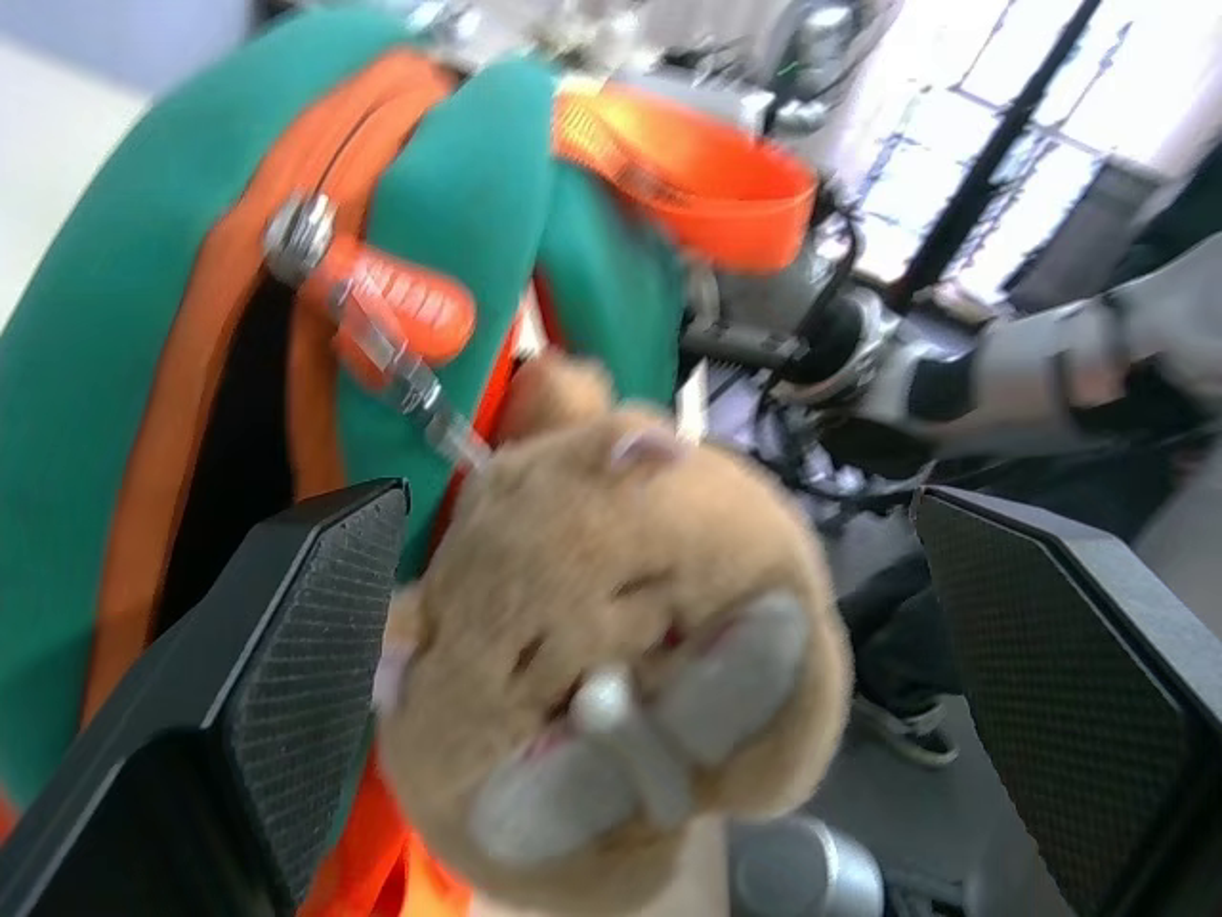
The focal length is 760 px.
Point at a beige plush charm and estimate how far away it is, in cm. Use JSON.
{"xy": [617, 658], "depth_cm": 11.5}
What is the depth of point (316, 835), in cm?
7.2
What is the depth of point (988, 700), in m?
0.086
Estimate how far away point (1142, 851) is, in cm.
6.2
